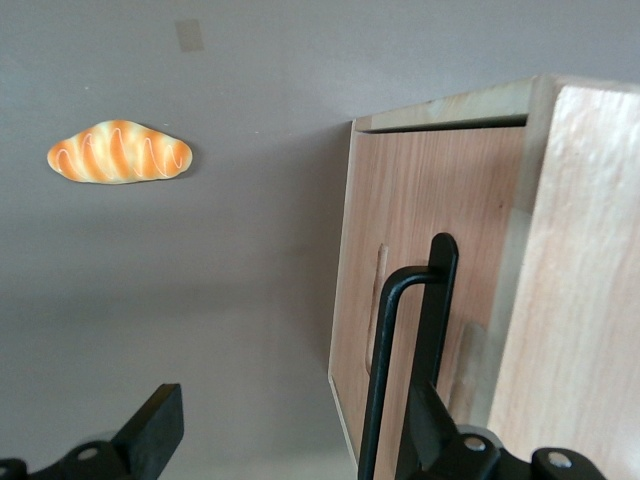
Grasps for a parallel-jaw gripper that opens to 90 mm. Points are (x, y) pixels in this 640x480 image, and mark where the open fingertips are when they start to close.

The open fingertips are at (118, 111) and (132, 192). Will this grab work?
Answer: Yes

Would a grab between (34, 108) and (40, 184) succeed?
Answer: No

